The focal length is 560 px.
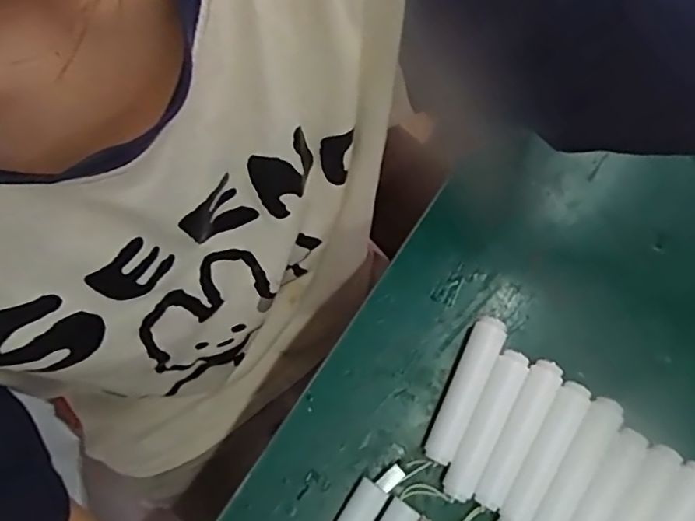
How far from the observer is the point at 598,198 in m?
0.389

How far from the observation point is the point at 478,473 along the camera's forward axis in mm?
316

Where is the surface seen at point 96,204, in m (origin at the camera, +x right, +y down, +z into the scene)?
(-0.094, -0.021, 0.211)

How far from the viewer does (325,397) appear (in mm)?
340

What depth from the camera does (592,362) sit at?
348 millimetres

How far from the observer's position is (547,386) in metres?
0.328

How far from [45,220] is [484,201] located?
0.869 ft

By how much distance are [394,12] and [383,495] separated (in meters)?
0.245

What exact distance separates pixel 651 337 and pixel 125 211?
319mm

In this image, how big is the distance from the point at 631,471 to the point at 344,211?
22.6 centimetres

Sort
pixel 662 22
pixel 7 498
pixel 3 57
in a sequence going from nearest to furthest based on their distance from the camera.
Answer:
1. pixel 3 57
2. pixel 662 22
3. pixel 7 498

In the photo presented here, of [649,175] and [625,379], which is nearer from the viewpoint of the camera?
[625,379]

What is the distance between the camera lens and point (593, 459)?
31.9 cm

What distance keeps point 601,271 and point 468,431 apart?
14.3 centimetres

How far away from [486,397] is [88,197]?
0.237 m

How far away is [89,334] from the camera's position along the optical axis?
10.71 inches

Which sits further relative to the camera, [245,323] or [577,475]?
[245,323]

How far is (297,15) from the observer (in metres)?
0.219

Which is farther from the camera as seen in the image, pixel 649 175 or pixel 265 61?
pixel 649 175

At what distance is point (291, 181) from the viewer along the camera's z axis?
0.952 feet

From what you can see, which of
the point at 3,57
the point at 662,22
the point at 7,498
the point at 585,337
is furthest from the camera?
the point at 585,337

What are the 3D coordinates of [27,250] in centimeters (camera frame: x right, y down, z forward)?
(-12.0, -0.4, 21.2)

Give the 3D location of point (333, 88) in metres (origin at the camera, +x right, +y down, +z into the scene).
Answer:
(-0.006, -0.078, 0.254)
